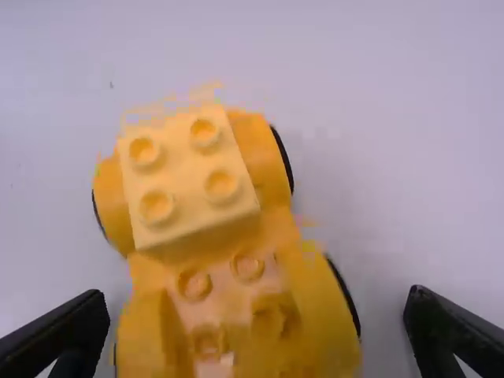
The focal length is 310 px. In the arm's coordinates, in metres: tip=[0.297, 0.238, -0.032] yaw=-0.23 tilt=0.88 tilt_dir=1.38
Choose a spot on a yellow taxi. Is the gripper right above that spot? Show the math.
Yellow taxi: at (315, 323)
Spot straight below the gripper: (255, 305)
Offset right in the image ≈ 0.016 m
Offset up in the image ≈ -0.006 m
Image right, in the arm's axes = (cos(yaw), sin(yaw)) = (cos(-0.23), sin(-0.23)) = (0.974, -0.228)
Image up, in the arm's axes = (-sin(yaw), cos(yaw)) = (0.228, 0.974)
Move = offset right * image right + offset up * image up = 0.016 * (0.974, -0.228) + (-0.006) * (0.228, 0.974) = (0.014, -0.009) m
Target = tip + move = (0.297, 0.238) + (0.014, -0.009) = (0.311, 0.229) m
Length of the move = sqrt(0.014^2 + (-0.009)^2) = 0.017 m
Lined up (within 0.02 m)? 0.017 < 0.02, so yes
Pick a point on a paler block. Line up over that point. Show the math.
Paler block: at (189, 177)
Spot straight below the gripper: (255, 305)
Offset right in the image ≈ -0.015 m
Offset up in the image ≈ 0.029 m
Image right, in the arm's axes = (cos(yaw), sin(yaw)) = (cos(-0.23), sin(-0.23)) = (0.974, -0.228)
Image up, in the arm's axes = (-sin(yaw), cos(yaw)) = (0.228, 0.974)
Move = offset right * image right + offset up * image up = -0.015 * (0.974, -0.228) + 0.029 * (0.228, 0.974) = (-0.008, 0.032) m
Target = tip + move = (0.297, 0.238) + (-0.008, 0.032) = (0.289, 0.270) m
Length of the move = sqrt((-0.008)^2 + 0.032^2) = 0.033 m
Lined up already (within 0.02 m)? 0.033 >= 0.02, so no
